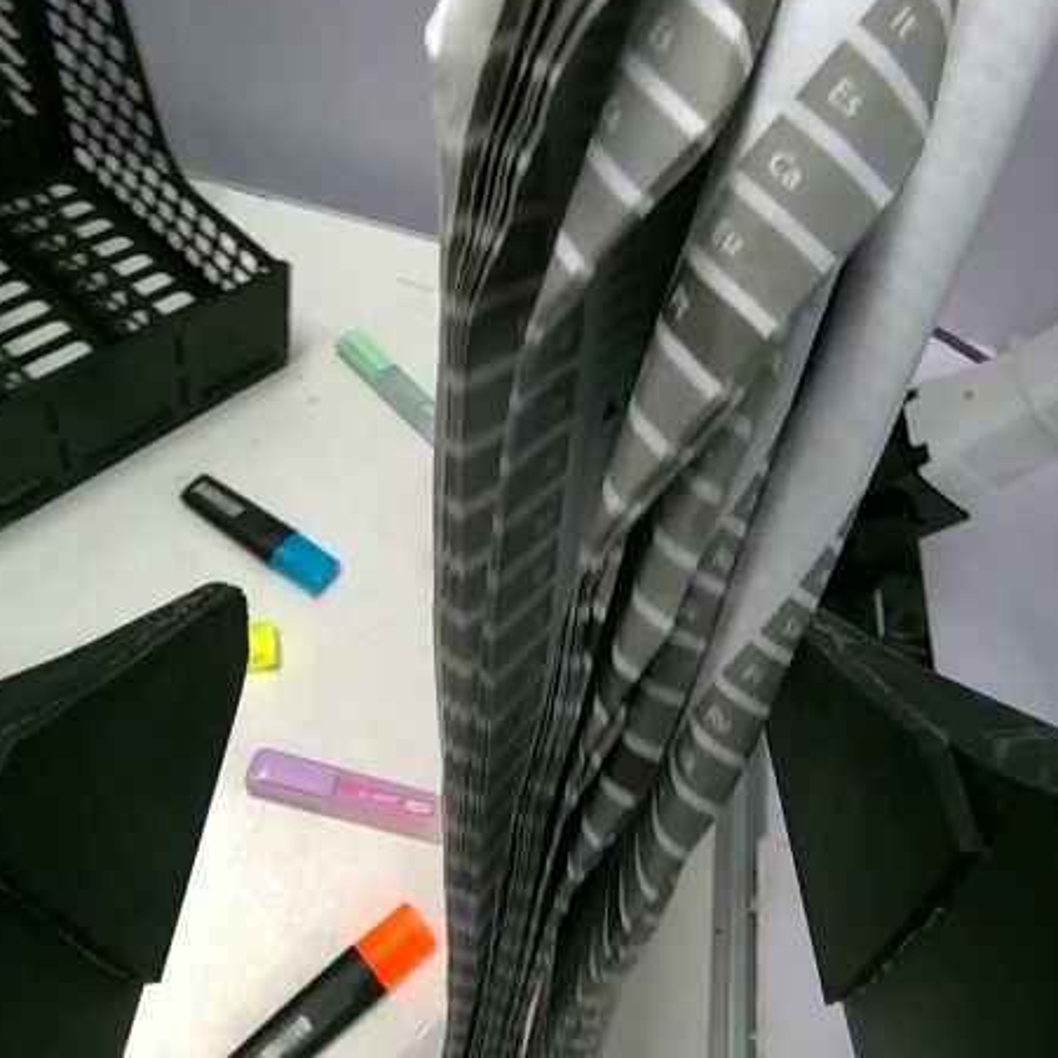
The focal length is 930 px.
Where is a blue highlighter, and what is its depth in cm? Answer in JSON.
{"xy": [282, 547], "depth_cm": 55.2}
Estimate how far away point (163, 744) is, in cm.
11.8
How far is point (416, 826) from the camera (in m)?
0.485
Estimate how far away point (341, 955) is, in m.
0.440
